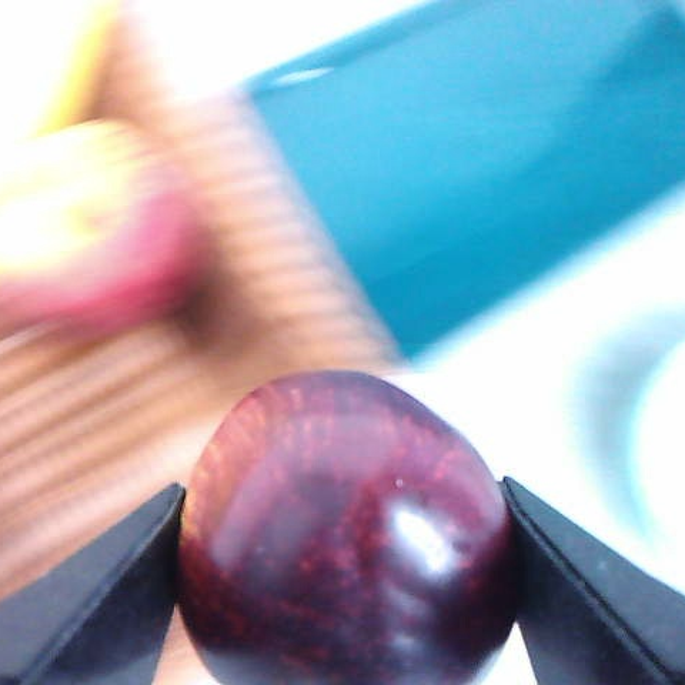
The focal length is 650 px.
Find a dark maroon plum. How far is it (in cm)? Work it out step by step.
Pixel: (348, 548)
Opposite edges: (183, 528), (511, 528)
Size in pixels = 511 - 183 = 328 px
Actual size ≈ 5.3 cm
Distance = focal length × actual size / size in pixels = 650 × 5.3 / 328 = 10.5 cm
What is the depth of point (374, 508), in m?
0.098
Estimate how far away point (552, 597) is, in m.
0.094
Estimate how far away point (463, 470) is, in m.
0.108
